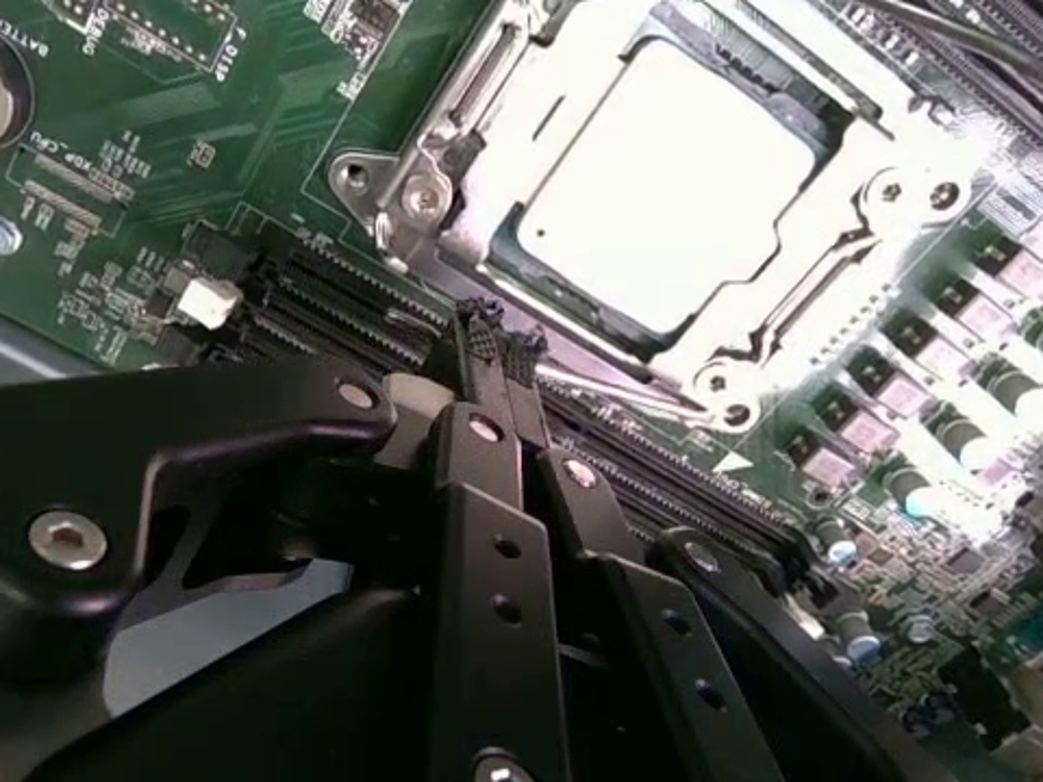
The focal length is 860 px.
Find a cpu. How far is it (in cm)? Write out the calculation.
Pixel: (657, 179)
Edges: (599, 299), (744, 96)
Apparent span = √((744 - 599)² + (299 - 96)²) = 249 px
Actual span ≈ 4.2 cm
Depth = focal length · actual span / apparent span = 860 · 4.2 / 249 = 14.5 cm
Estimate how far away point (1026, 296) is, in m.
0.16
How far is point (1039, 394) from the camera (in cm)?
17.0
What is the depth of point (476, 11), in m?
0.14
